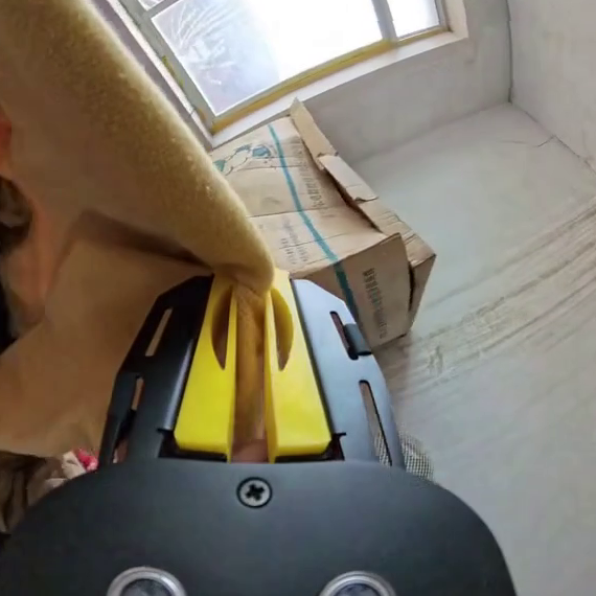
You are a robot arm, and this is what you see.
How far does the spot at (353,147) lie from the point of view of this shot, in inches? Its depth is about 79.5 in.
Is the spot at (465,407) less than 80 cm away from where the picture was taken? no
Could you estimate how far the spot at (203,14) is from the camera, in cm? Maybe 118.0 cm.
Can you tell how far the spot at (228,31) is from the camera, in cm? It's roughly 133.1 cm from the lens.
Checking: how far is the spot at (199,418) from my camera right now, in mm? Its depth is about 64 mm.
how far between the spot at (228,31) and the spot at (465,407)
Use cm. I'd say 248.2 cm.
